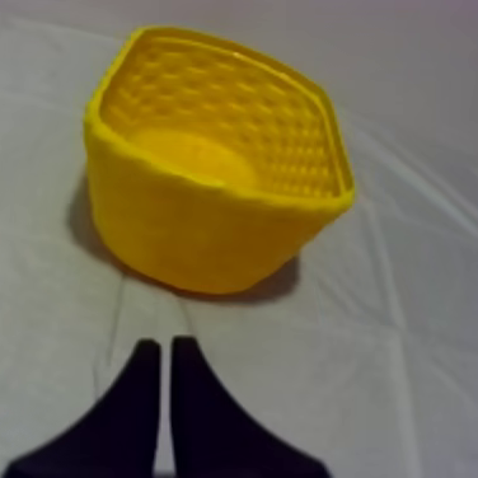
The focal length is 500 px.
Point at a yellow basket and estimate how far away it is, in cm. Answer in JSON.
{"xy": [247, 207], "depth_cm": 27.2}
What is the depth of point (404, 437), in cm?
31.1
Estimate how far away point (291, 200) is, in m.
0.28
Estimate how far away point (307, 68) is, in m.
0.62
